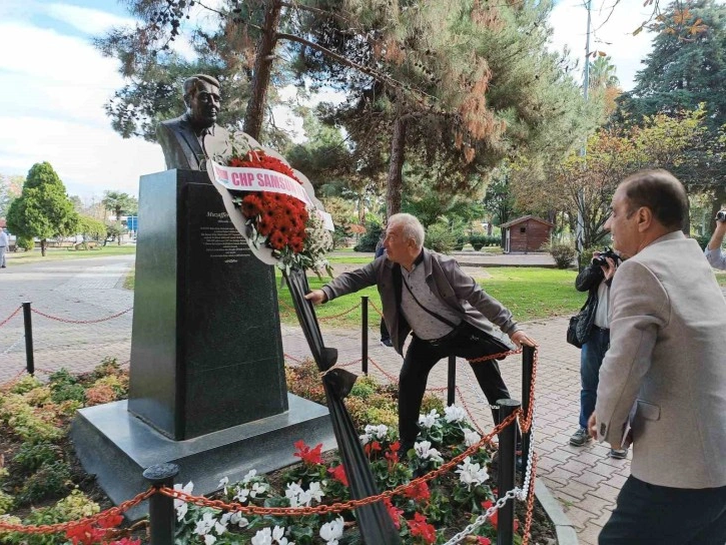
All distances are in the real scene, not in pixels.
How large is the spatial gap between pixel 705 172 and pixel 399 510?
93.8ft

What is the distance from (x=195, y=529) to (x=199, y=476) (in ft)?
2.06

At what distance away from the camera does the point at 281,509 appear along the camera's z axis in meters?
2.12

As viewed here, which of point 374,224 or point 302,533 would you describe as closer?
point 302,533

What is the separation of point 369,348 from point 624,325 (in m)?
7.18

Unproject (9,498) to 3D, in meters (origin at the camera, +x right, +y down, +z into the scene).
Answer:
(-2.34, 1.50, 3.24)

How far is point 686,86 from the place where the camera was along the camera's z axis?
35.2 metres

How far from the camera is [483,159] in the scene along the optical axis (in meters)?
13.7

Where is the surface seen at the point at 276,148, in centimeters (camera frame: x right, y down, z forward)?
(-282, -405, 1600)

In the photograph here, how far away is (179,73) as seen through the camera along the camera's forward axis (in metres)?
12.8

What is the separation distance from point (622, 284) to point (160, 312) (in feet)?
10.5

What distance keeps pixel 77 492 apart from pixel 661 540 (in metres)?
3.39

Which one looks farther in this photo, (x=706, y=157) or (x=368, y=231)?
(x=368, y=231)

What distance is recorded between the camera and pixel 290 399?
4.56 meters

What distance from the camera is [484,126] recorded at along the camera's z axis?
10019 millimetres

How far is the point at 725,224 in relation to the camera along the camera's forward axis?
11.0 feet

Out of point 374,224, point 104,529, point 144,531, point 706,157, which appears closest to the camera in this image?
point 104,529

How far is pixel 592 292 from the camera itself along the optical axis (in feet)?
13.9

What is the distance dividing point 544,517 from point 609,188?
63.1ft

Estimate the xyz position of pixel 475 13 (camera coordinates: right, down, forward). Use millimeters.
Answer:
(1876, -4330, 8182)

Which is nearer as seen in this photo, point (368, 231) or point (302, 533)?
point (302, 533)

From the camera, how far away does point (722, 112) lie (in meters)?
33.2

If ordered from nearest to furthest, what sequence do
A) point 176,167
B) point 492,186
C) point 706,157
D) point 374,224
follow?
point 176,167
point 706,157
point 374,224
point 492,186
